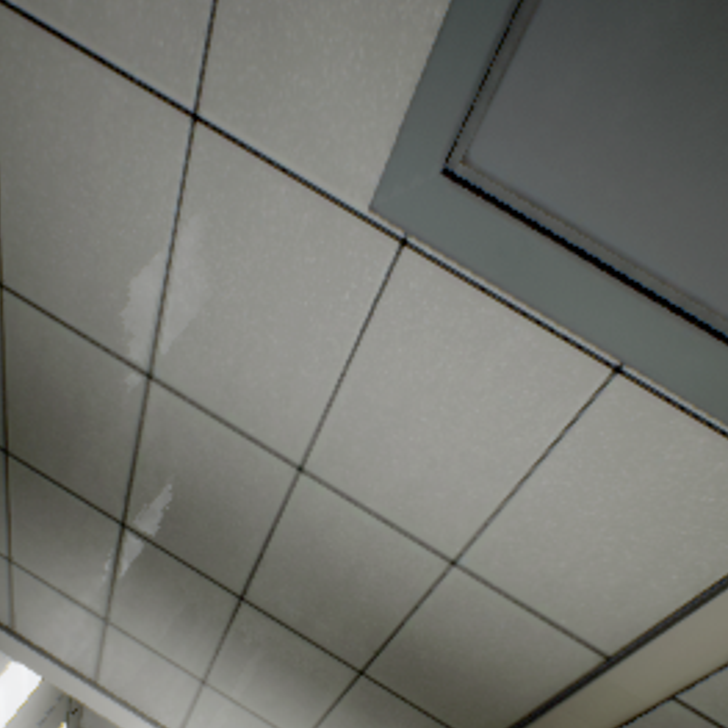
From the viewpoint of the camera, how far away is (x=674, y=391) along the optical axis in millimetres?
1717

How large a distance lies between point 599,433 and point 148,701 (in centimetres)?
294

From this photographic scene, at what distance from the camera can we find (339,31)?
163 cm

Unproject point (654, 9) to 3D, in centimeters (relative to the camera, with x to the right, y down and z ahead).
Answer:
(41, -49, 139)

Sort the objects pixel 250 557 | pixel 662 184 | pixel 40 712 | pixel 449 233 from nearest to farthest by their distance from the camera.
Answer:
pixel 662 184 < pixel 449 233 < pixel 250 557 < pixel 40 712

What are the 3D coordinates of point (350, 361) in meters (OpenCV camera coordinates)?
(-0.04, 0.01, 2.08)

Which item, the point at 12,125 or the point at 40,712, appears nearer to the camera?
the point at 12,125

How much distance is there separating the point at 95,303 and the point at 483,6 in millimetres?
1304

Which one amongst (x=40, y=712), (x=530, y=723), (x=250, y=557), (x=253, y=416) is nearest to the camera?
(x=253, y=416)

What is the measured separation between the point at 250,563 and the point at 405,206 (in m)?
1.48

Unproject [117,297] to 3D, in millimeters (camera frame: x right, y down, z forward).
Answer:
(-634, -153, 2304)

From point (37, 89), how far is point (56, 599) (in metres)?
2.39

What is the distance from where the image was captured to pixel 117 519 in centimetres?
301

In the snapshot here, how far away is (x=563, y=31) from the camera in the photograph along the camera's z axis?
146cm

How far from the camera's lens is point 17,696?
574cm

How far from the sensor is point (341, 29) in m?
1.63

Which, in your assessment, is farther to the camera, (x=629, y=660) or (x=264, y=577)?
(x=264, y=577)

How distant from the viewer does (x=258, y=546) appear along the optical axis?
2720 millimetres

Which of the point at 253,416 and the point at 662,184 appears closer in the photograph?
the point at 662,184

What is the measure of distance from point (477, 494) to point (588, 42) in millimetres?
1061

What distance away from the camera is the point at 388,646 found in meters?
2.74

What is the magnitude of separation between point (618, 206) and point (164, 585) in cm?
224

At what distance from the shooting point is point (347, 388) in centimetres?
213
